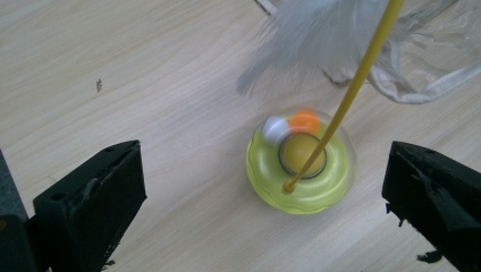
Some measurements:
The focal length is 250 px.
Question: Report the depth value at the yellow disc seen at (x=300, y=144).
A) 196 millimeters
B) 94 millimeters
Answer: A) 196 millimeters

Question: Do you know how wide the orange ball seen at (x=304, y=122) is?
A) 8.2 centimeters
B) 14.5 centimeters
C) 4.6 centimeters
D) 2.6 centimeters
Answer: D) 2.6 centimeters

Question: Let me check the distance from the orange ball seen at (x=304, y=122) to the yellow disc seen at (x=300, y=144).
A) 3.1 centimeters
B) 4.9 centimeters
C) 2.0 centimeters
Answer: C) 2.0 centimeters

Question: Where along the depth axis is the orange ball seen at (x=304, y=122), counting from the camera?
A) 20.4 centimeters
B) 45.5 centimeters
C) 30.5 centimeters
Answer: A) 20.4 centimeters

